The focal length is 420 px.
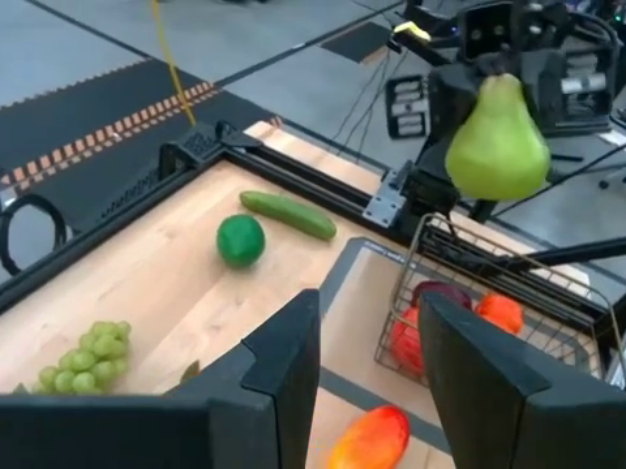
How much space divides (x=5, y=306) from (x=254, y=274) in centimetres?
28.9

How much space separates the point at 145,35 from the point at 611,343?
336.6cm

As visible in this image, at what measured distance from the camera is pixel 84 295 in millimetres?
514

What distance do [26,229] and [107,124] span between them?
84.2 cm

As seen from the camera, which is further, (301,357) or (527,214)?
(527,214)

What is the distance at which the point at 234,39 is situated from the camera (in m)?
3.463

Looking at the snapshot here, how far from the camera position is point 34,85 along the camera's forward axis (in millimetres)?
2302

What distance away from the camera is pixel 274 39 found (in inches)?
145.29

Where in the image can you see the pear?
[497,137]

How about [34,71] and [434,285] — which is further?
[34,71]

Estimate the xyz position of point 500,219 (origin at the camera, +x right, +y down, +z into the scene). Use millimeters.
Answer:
(1129, -91, 2496)

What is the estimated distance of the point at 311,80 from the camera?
3.264 meters

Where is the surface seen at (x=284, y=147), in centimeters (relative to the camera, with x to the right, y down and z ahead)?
(-5.6, -17.6, 86.5)

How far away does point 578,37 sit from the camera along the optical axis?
14.37 inches

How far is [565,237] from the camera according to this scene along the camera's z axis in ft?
8.273

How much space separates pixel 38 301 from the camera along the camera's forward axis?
1.615 ft

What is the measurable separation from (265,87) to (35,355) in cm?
278.0

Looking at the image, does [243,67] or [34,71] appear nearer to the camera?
[34,71]
